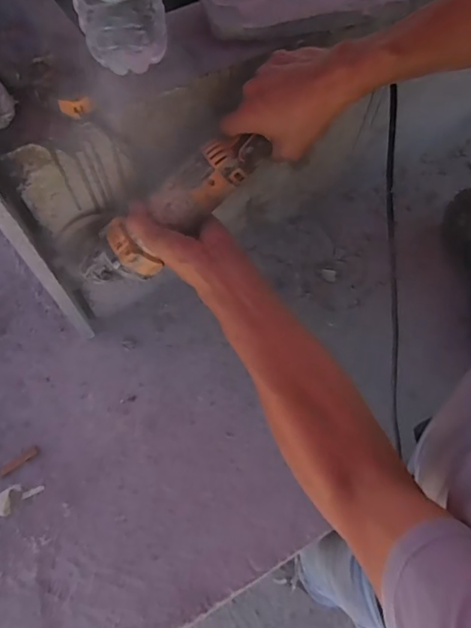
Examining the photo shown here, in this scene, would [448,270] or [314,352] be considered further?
[448,270]

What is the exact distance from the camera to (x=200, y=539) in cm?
61.6

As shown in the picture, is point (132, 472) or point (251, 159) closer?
point (251, 159)

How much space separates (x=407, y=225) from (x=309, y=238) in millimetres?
186

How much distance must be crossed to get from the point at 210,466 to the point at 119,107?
0.48m

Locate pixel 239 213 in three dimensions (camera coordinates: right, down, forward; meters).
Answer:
(0.007, -0.173, 0.735)

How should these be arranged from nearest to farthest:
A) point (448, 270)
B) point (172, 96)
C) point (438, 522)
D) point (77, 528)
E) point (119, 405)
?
1. point (438, 522)
2. point (172, 96)
3. point (77, 528)
4. point (119, 405)
5. point (448, 270)

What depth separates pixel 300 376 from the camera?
0.40 metres

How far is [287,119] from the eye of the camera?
423 millimetres

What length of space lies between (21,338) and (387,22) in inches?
27.81

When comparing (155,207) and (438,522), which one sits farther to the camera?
(155,207)

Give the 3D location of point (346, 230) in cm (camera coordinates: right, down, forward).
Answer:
(20.8, -16.0, 82.7)

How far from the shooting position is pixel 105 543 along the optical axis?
613 mm

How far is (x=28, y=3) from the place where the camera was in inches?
19.24

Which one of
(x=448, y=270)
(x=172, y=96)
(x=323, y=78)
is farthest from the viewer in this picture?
(x=448, y=270)

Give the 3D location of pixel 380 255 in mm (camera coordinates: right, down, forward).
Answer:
(261, -110, 804)

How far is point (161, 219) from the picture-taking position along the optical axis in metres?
0.50

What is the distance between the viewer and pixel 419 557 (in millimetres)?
239

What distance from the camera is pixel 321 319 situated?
0.74 meters

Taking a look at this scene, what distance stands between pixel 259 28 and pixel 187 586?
68.3 centimetres

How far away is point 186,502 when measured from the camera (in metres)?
0.63

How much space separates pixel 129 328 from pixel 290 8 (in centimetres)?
51.4

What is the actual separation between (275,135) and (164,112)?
0.439 feet
